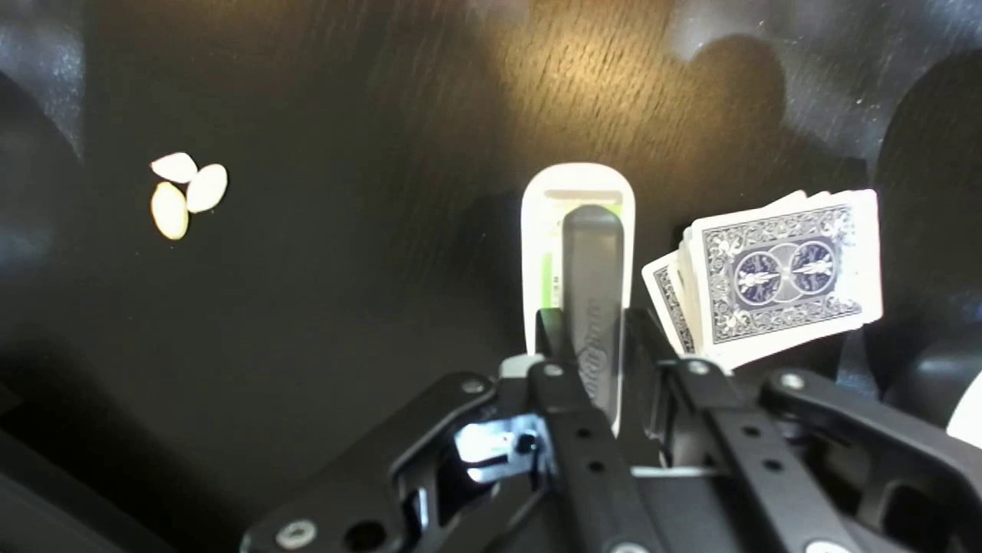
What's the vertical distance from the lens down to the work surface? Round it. About 10 inches.
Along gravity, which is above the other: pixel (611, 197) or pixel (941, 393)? Pixel (611, 197).
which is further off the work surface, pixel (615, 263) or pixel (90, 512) Pixel (615, 263).
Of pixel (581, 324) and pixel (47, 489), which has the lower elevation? Pixel (47, 489).
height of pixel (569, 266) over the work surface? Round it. About 4 inches.
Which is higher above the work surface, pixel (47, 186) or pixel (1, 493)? Pixel (1, 493).
